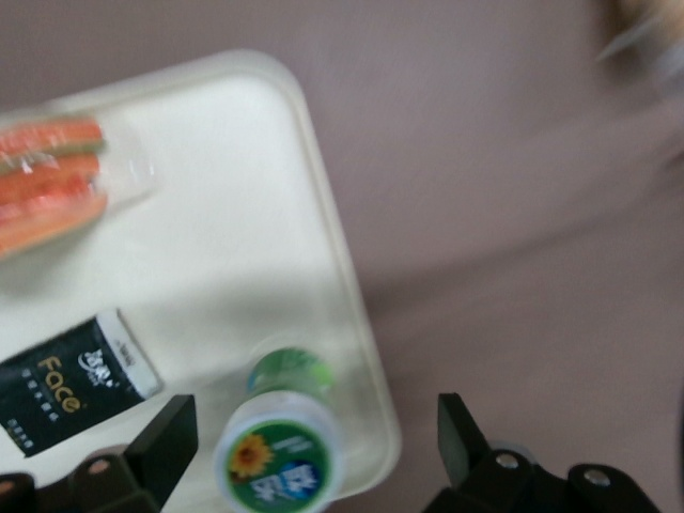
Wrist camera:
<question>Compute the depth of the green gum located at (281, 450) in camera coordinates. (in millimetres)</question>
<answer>About 166 millimetres.</answer>
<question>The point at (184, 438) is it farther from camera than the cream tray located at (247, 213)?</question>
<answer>No.</answer>
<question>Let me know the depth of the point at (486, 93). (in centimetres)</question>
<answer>About 24.1 centimetres.</answer>
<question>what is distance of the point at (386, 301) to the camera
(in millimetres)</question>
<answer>About 252 millimetres.</answer>
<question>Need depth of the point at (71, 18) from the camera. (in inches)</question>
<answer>About 8.7 inches.</answer>
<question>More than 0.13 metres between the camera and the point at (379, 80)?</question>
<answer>Yes.</answer>
